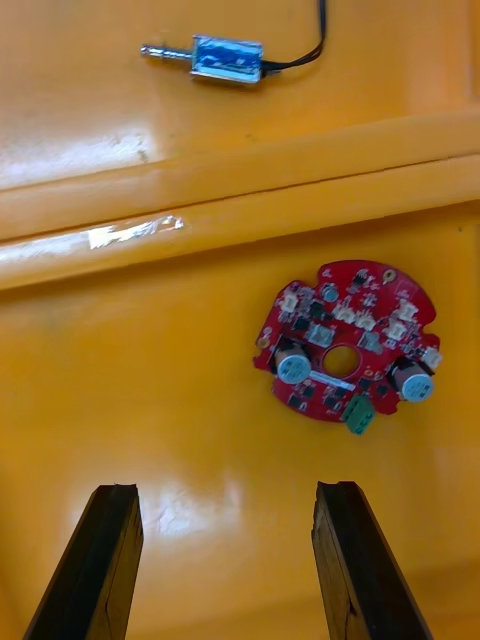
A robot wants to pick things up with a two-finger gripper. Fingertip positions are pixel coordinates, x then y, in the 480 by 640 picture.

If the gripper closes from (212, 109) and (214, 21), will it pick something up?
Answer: Yes

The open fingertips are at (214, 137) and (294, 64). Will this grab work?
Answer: No

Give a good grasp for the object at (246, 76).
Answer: [[232, 22], [232, 114]]

